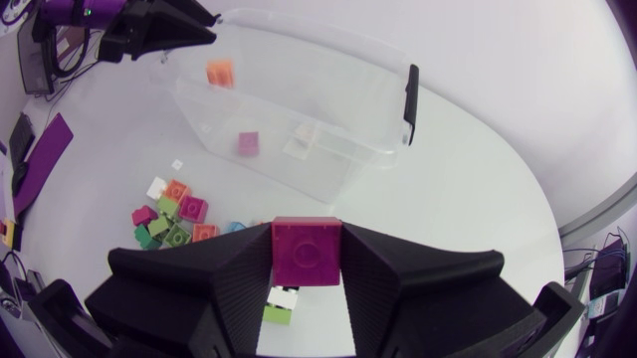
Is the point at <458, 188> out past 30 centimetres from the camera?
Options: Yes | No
Yes
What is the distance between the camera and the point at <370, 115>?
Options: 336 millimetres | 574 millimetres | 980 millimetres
336 millimetres
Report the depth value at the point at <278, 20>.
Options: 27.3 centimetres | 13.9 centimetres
27.3 centimetres
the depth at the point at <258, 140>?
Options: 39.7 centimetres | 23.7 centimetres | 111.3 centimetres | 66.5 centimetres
23.7 centimetres
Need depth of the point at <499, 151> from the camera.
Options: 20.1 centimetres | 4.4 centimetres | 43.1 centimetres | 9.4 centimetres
43.1 centimetres
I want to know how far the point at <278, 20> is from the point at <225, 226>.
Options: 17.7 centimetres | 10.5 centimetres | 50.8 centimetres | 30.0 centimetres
30.0 centimetres
